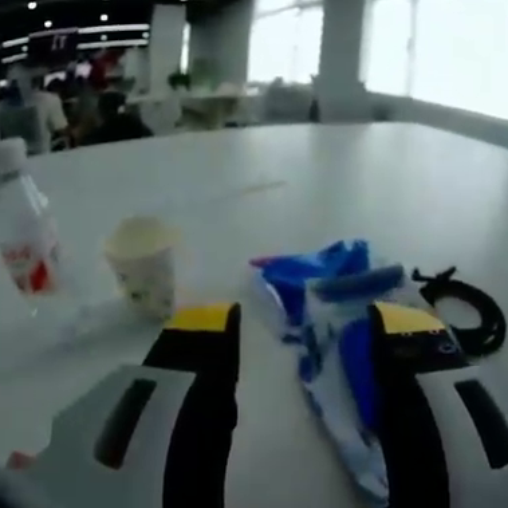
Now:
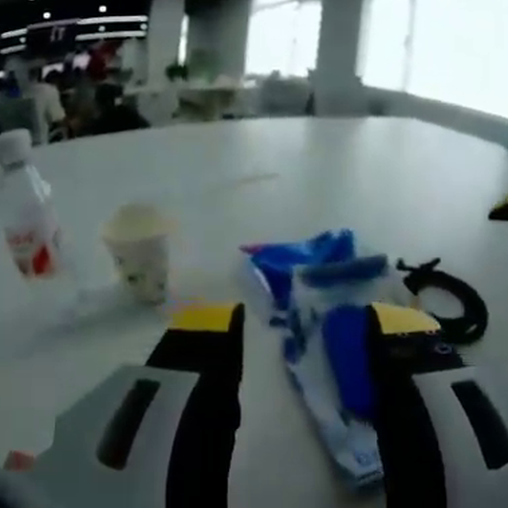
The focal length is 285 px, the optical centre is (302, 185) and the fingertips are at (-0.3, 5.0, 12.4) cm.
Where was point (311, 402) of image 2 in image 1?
[330, 423]
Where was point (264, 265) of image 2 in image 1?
[276, 280]
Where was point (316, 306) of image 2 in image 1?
[332, 321]
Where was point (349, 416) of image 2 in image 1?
[369, 435]
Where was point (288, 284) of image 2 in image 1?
[301, 299]
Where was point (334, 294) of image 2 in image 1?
[350, 308]
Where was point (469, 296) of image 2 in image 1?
[487, 306]
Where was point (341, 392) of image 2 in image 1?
[359, 411]
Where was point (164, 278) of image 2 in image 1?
[170, 295]
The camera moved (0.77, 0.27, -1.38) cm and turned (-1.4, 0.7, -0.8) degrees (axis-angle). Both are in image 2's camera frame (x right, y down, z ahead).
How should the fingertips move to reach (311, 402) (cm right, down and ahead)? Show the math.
Same point in image 1: (330, 423)
Lens distortion: too large to triangulate
Depth by eye ~ 15.7 cm
Right of the camera ~ 0.6 cm
Down from the camera ~ 15.2 cm
Offset = (right, down, depth) - fingertips = (0.6, 15.2, 15.7) - (-0.3, 5.0, 12.4) = (0.9, 10.2, 3.3) cm
Between the fingers? no
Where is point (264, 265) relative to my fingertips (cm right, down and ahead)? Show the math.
Same point in image 1: (276, 280)
Lens distortion: small
Corrected for the turn = (276, 280) rotated by (1.4, -0.7, 0.8) degrees = (271, 272)
Disparity in x = 271 - 264 = 7 px, too small to triangulate
Depth by eye ~ 26.7 cm
Right of the camera ~ -3.7 cm
Down from the camera ~ 7.7 cm
Offset = (right, down, depth) - fingertips = (-3.7, 7.7, 26.7) - (-0.3, 5.0, 12.4) = (-3.4, 2.7, 14.3) cm
Between the fingers? no
